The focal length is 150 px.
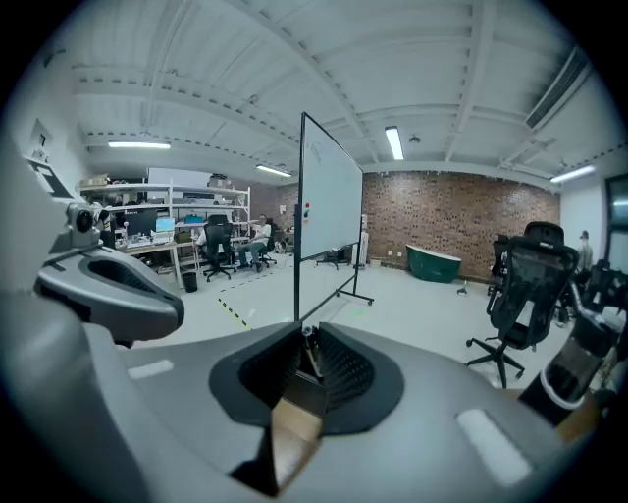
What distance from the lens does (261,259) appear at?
11.551 feet

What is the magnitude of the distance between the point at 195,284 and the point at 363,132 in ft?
12.790

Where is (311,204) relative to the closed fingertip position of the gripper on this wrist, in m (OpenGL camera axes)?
(-0.004, 0.330, -0.773)

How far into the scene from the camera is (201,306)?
1.612 meters

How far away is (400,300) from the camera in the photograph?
199.6cm

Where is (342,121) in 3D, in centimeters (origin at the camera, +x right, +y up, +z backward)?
(52.7, 229.8, -213.2)

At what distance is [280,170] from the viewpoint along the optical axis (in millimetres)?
3814

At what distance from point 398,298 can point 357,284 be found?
0.762 m

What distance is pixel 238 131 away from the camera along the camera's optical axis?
91.77 inches

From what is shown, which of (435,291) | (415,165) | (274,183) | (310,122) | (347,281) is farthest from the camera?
(274,183)

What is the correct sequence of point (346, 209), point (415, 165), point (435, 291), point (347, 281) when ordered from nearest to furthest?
point (346, 209) < point (347, 281) < point (435, 291) < point (415, 165)

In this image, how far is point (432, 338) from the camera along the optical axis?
3.797 feet

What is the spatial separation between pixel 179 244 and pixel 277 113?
10.117ft

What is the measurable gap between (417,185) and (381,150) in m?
1.204

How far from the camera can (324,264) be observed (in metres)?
3.769

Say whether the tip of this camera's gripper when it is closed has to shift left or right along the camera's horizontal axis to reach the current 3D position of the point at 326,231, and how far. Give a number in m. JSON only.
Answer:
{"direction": "right", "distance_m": 0.101}

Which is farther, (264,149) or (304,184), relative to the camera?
(264,149)

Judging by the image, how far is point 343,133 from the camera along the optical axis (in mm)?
2498

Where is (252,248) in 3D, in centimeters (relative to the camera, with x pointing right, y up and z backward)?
(-131.5, 5.1, -309.0)

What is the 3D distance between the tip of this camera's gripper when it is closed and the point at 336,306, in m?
1.927

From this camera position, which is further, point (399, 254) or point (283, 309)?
point (399, 254)

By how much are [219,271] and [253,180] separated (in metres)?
3.210

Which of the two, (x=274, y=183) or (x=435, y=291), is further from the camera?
(x=274, y=183)

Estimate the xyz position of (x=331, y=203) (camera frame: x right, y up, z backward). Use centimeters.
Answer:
(13.5, 35.2, -108.9)

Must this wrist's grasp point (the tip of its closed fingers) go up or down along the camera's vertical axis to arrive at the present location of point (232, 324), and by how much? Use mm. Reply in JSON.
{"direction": "down", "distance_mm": 749}

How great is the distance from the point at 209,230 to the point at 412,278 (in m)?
4.022

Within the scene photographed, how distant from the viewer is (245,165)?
3963mm
